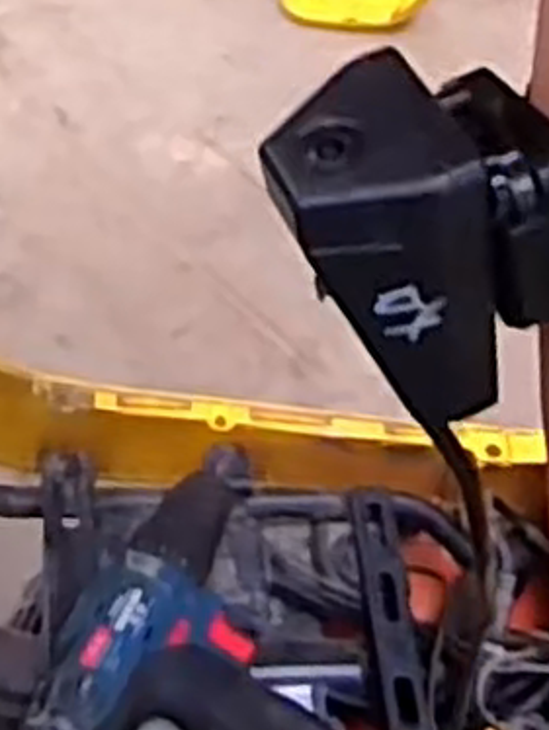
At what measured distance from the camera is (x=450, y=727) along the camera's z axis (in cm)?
72.9

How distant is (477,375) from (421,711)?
512 millimetres

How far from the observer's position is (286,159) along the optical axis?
0.691ft

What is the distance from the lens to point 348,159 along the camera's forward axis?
20.8 centimetres

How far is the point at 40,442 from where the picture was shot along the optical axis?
32.56 inches

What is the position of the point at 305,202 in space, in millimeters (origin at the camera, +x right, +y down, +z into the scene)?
(5, -26, 209)

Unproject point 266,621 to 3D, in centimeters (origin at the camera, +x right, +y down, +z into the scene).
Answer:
(-0.5, 14.4, 76.2)

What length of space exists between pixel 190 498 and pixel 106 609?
8.5cm

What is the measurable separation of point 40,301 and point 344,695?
22.18 inches

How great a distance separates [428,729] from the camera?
0.72 metres

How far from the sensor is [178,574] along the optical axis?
0.69 meters

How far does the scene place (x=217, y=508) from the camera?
73.2 centimetres

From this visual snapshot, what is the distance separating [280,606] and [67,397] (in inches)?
6.80

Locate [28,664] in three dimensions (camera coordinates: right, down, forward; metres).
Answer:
(-0.129, 0.156, 0.698)

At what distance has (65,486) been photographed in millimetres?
751

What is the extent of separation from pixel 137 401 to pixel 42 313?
431mm

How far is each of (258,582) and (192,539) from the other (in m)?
0.07

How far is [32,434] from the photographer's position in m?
0.83
